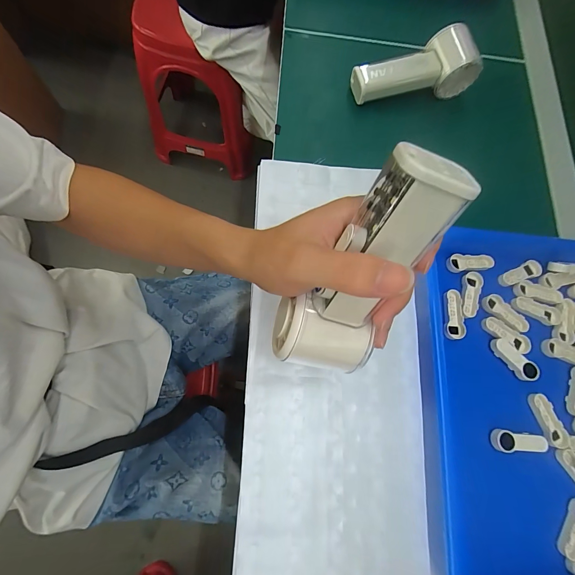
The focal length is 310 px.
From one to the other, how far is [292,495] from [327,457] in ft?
0.14

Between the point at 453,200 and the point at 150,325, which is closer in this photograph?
the point at 453,200

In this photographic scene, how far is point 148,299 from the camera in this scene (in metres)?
0.46

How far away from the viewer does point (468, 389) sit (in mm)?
321

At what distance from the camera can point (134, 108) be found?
4.339 feet

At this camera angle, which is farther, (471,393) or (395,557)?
(471,393)

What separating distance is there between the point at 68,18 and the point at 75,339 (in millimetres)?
1384

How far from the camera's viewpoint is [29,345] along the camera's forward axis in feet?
1.10

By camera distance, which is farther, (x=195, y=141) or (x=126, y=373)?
(x=195, y=141)

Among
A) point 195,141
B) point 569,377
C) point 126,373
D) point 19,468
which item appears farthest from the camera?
point 195,141

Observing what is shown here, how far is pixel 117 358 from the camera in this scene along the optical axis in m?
0.41

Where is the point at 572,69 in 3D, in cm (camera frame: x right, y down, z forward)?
(72.0, -55.1, 78.6)

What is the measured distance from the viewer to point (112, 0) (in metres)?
1.01

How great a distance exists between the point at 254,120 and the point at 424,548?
42.73 inches

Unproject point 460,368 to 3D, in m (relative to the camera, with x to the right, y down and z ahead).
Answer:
(0.179, 0.084, 0.322)

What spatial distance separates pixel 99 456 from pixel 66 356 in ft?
0.42

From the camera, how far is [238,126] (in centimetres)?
105.2

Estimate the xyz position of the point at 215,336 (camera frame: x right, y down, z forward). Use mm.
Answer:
(-111, 75, 481)

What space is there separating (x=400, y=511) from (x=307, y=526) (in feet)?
0.28

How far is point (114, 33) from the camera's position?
1126 millimetres

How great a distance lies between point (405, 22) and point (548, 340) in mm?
460

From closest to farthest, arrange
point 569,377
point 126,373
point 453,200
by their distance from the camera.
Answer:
point 453,200
point 569,377
point 126,373

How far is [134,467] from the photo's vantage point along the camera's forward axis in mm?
406
